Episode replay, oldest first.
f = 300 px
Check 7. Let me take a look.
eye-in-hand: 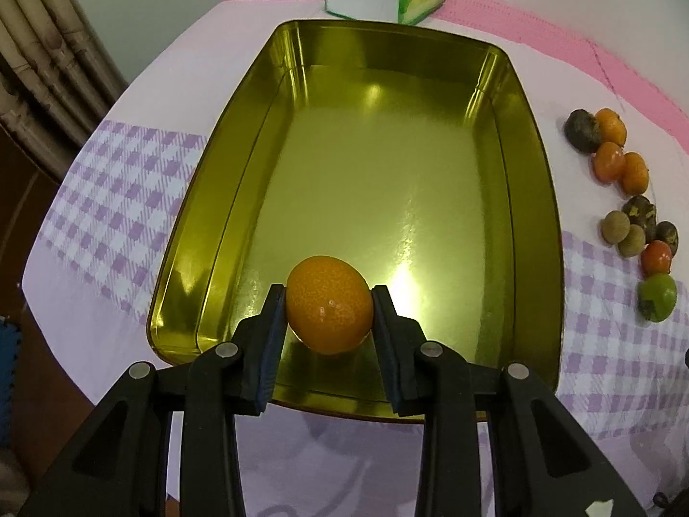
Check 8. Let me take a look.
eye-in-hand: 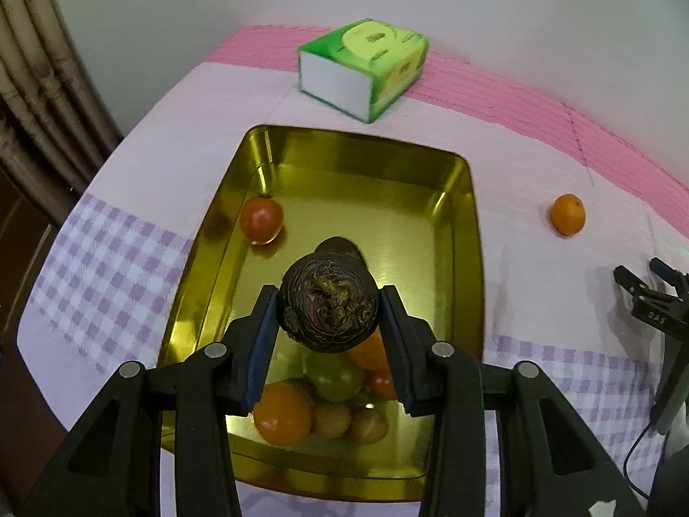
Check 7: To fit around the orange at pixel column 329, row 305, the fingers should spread 3.3 cm.
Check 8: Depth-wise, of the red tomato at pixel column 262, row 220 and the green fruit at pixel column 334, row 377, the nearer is the green fruit.
